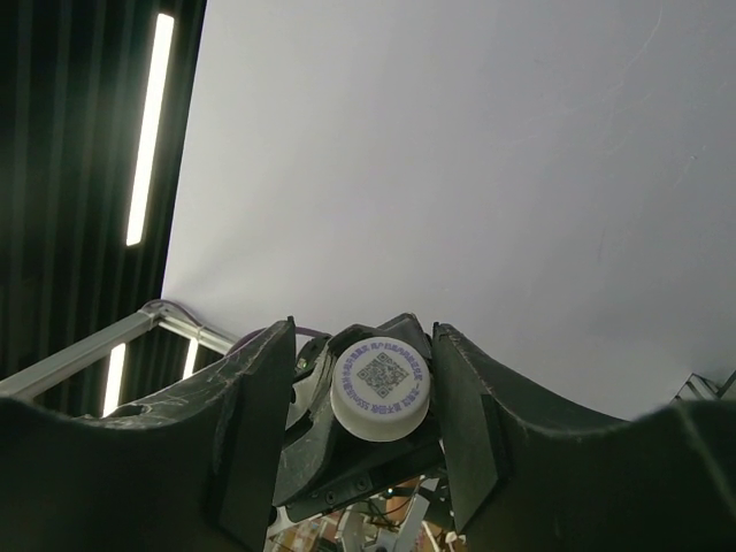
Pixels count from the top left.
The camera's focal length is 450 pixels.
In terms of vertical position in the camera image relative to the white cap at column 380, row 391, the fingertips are further up.
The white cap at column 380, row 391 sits 2.8 cm from the gripper's fingertips.
